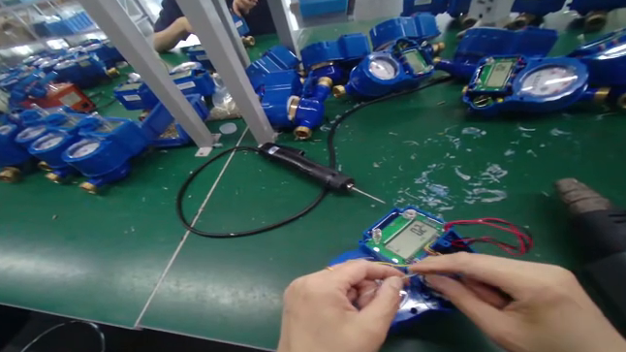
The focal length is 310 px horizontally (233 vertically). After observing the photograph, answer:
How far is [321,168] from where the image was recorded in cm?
46.2

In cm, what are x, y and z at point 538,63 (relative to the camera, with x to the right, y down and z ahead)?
(31.9, -21.2, 47.0)

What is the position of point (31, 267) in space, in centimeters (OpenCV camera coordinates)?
(-44.0, 19.1, 44.1)

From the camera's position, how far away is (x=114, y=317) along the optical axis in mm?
363

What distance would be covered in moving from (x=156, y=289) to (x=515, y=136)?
601mm

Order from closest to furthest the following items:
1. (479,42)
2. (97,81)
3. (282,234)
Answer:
(282,234)
(479,42)
(97,81)

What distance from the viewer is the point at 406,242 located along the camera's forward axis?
26.8 centimetres

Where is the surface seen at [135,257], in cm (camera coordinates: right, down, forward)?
(-26.1, 16.1, 42.6)

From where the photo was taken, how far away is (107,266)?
42.1cm

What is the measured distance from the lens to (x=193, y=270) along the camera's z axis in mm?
397

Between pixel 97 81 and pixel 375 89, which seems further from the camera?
pixel 97 81

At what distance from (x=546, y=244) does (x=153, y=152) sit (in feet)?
2.264

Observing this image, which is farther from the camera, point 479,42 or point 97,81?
point 97,81

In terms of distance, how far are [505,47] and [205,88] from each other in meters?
0.588

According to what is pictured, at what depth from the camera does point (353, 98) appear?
0.654 metres

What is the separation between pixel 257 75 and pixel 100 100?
0.547 meters

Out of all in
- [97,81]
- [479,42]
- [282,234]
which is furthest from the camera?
[97,81]

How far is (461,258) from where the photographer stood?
0.202 metres

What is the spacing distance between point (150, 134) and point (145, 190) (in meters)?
0.162

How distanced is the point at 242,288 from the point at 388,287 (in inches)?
8.72

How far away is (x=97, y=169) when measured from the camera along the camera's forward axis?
1.741 feet

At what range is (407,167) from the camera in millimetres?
484
